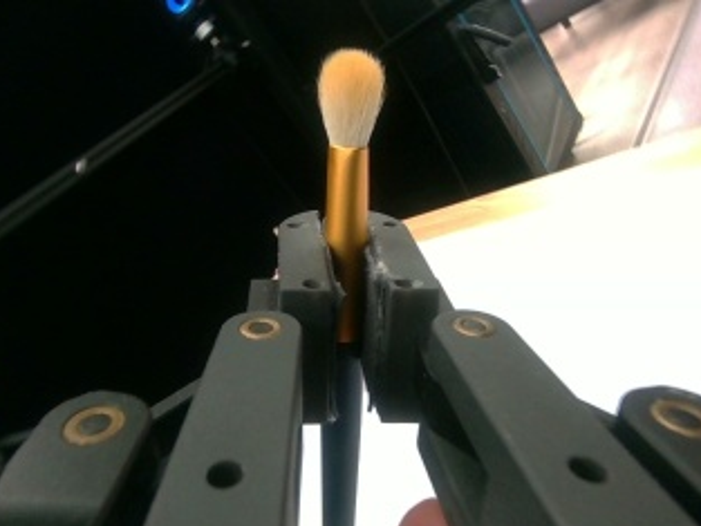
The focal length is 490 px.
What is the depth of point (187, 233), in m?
1.23
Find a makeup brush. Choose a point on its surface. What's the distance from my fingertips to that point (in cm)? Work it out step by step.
Where the fingertips would meet: at (342, 296), depth: about 11.2 cm
Makeup brush: at (352, 72), depth: about 9.0 cm
Forward = object depth - fingertip depth = 9.0 - 11.2 = -2.2 cm
Right of the fingertips: about 0.0 cm
Down from the fingertips: about -4.3 cm
Total distance = sqrt(forward^2 + right^2 + down^2) = sqrt((-2.2)^2 + 0.0^2 + (-4.3)^2) = 4.8 cm
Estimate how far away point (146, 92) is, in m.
1.21
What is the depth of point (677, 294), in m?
0.27
